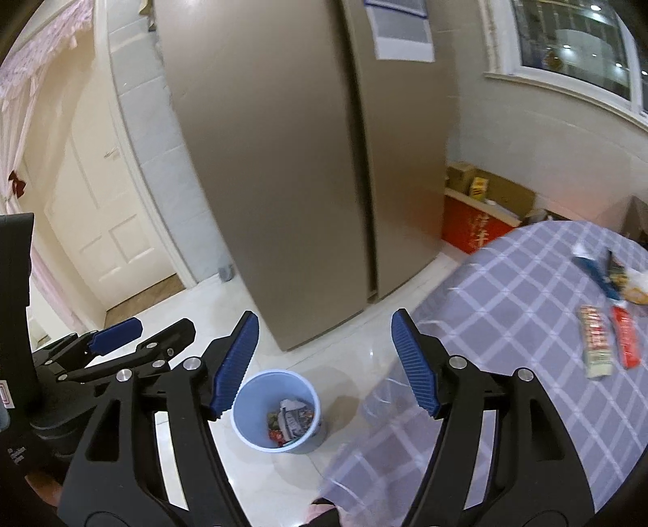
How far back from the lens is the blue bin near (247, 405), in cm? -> About 58.9 cm.
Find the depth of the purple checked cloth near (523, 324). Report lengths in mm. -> Somewhere near 155 mm.
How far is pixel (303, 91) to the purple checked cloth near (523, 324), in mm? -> It's about 602 mm.
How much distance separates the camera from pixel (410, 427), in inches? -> 4.8 in, roughly.
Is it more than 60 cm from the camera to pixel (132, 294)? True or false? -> true
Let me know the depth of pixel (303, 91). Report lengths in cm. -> The depth is 50.5 cm.
